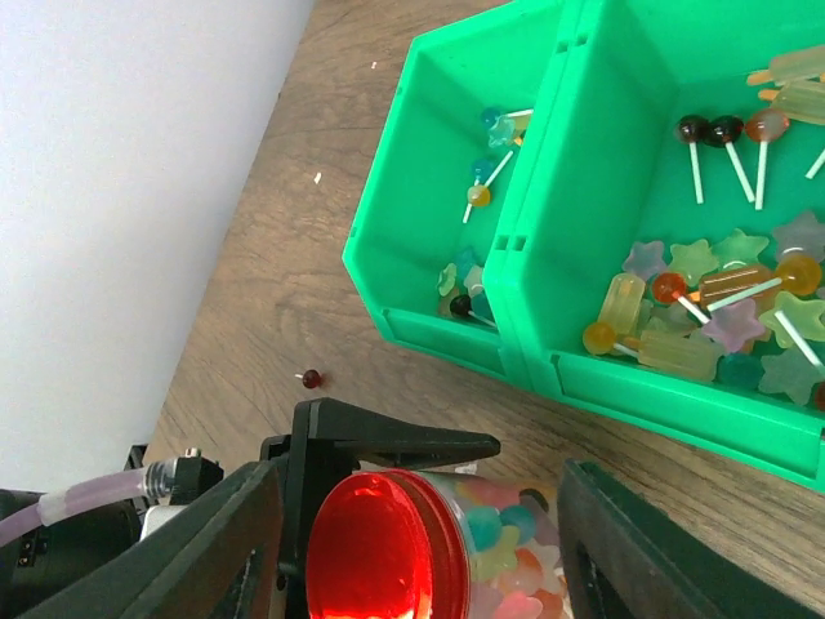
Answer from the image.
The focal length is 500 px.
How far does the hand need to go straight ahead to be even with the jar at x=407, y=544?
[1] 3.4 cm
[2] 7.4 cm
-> 1
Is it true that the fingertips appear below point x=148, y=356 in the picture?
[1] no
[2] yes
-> 2
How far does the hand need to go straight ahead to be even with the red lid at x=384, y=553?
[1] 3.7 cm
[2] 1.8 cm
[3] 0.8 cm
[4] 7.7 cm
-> 1
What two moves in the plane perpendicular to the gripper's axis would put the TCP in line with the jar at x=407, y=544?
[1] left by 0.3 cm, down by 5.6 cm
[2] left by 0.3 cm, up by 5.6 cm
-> 1
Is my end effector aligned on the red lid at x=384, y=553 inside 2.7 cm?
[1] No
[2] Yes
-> 1
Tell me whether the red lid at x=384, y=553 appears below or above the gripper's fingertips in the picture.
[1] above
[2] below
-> 2
